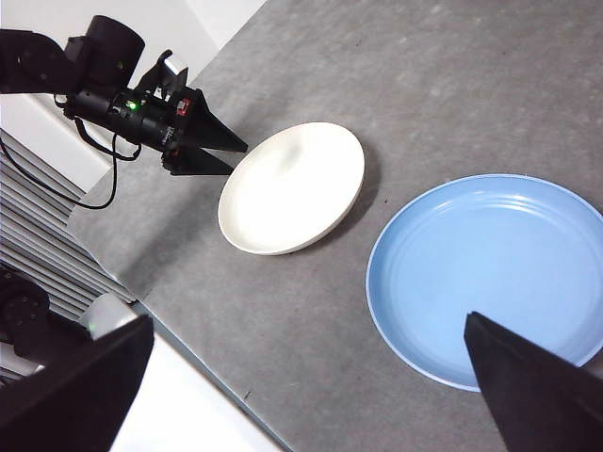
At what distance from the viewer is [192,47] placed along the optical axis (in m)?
1.401

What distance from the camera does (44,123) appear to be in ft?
3.955

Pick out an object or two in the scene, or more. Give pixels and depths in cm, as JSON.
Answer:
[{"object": "blue plate", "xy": [490, 277], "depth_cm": 36.7}, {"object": "desk", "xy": [452, 85], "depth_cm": 51.8}, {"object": "white plate", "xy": [293, 188], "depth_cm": 54.0}]

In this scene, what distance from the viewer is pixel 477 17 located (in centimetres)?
56.5

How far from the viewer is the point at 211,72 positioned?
2.669ft

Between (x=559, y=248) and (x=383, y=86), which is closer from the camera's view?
(x=559, y=248)

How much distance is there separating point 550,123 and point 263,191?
0.336m

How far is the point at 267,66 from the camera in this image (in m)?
0.736

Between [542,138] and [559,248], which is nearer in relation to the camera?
[559,248]

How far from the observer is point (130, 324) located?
11.3 centimetres

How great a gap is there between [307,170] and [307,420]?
296 millimetres

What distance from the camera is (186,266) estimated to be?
55.2 centimetres

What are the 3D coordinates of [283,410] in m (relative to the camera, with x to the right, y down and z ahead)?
(-0.024, 0.170, 0.390)

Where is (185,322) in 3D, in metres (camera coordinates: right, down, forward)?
(-0.146, 0.115, 0.501)

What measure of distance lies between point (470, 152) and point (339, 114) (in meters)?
0.199

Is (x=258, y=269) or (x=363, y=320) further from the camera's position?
(x=258, y=269)

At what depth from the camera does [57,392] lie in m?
0.083

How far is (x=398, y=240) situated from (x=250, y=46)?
0.559 meters
